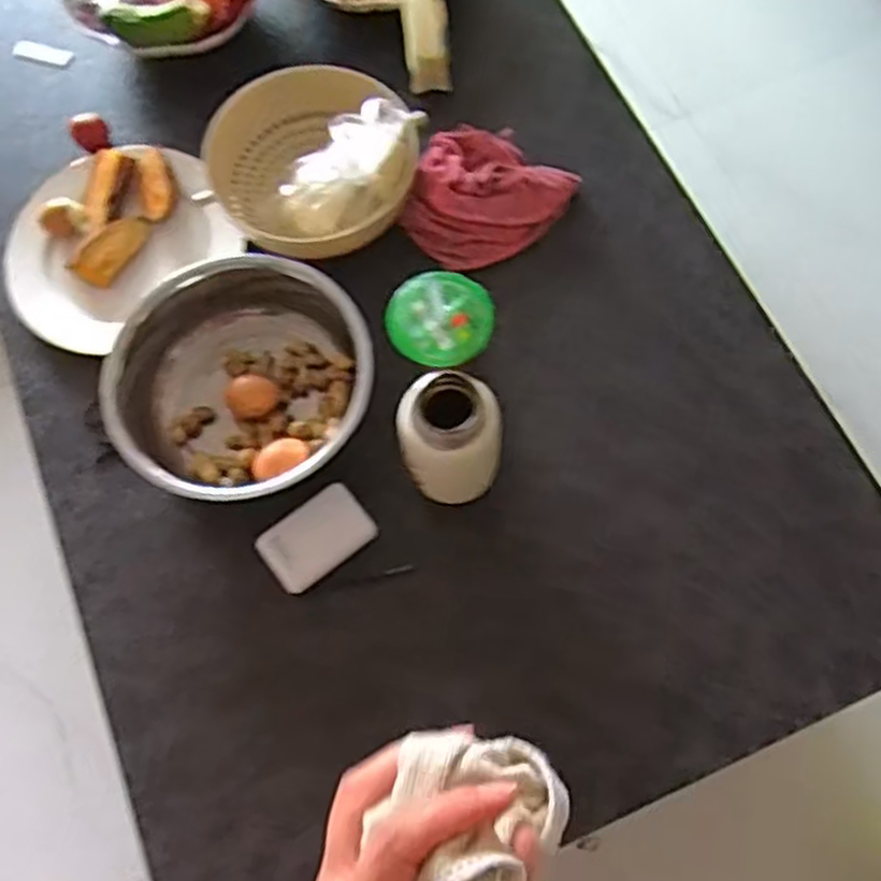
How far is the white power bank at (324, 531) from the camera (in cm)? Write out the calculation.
Edge pixels: (271, 572), (362, 506)
Physical span ≈ 10.4 cm
Apparent span = √((362 − 271)² + (572 − 506)²) = 112 px
Focal length ≈ 830 px
Depth = focal length × physical span / apparent span = 830 × 10.4 / 112 = 77.1 cm
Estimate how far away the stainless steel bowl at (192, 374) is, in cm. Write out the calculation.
Edge pixels: (99, 378), (374, 378)
Physical span ≈ 25.8 cm
Apparent span = 374 − 99 = 275 px
Depth = focal length × physical span / apparent span = 830 × 25.8 / 275 = 77.9 cm
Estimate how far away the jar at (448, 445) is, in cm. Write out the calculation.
Edge pixels: (448, 369), (448, 505)
Physical span ≈ 11.6 cm
Apparent span = 505 − 369 = 136 px
Depth = focal length × physical span / apparent span = 830 × 11.6 / 136 = 70.8 cm
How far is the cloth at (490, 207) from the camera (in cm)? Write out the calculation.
Edge pixels: (429, 138), (557, 220)
Physical span ≈ 16.0 cm
Apparent span = √((557 − 429)² + (220 − 138)²) = 152 px
Depth = focal length × physical span / apparent span = 830 × 16.0 / 152 = 87.4 cm
